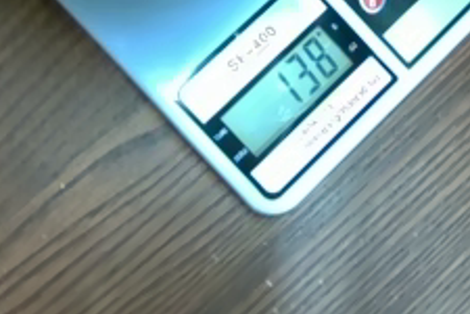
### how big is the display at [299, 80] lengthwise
2.0 in.

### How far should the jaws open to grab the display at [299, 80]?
0.8 in.

